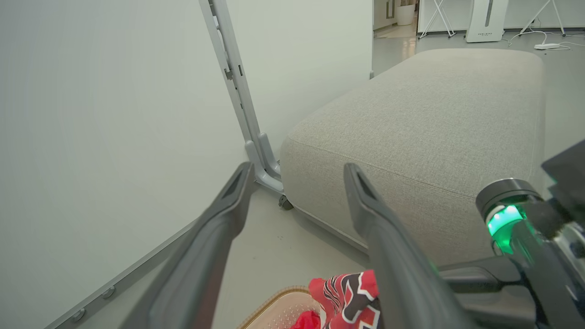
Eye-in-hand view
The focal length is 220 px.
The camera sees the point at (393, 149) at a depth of 0.44 meters.
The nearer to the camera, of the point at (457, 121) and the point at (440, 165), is the point at (440, 165).
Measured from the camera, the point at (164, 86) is 0.58 meters away.
